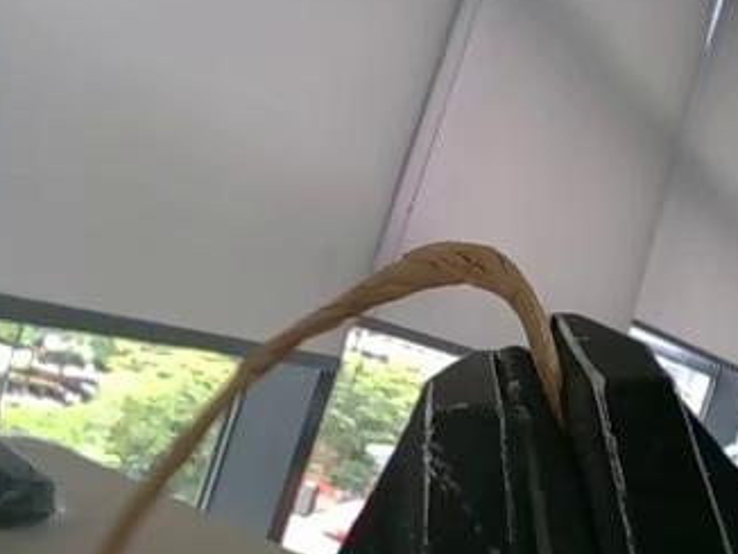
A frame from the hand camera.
Operator: What's the camera depth reading for pixel (x=408, y=186)?
Options: 474.5 centimeters | 163.5 centimeters | 278.6 centimeters
Robot: 163.5 centimeters
Operator: Can you measure pixel (x=408, y=186) to pixel (x=84, y=41)?
Options: 72.5 centimeters | 107.1 centimeters
Robot: 72.5 centimeters
Operator: Say which is more distant from the camera: pixel (x=664, y=541) or pixel (x=483, y=383).
Options: pixel (x=483, y=383) | pixel (x=664, y=541)
Robot: pixel (x=483, y=383)
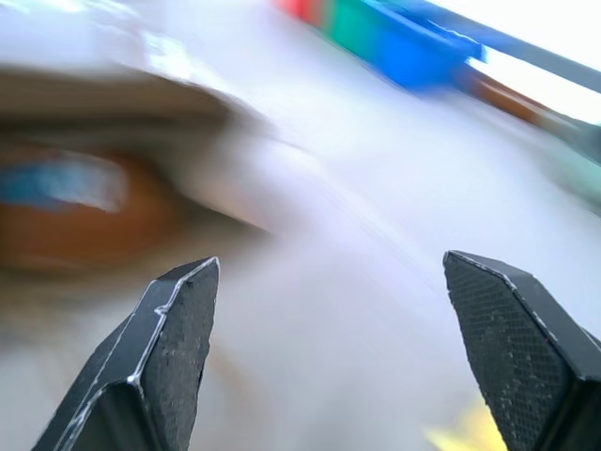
Operator: What's the camera depth reading for pixel (x=473, y=332)?
Options: 4.2 centimeters | 8.7 centimeters | 2.1 centimeters
Robot: 8.7 centimeters
Operator: Can you measure pixel (x=485, y=78) to pixel (x=515, y=132)?
Options: 10.9 centimeters | 5.5 centimeters
Robot: 10.9 centimeters
Operator: Say which is more distant from the camera: pixel (x=485, y=78) or pixel (x=475, y=132).
Options: pixel (x=485, y=78) | pixel (x=475, y=132)
Robot: pixel (x=485, y=78)
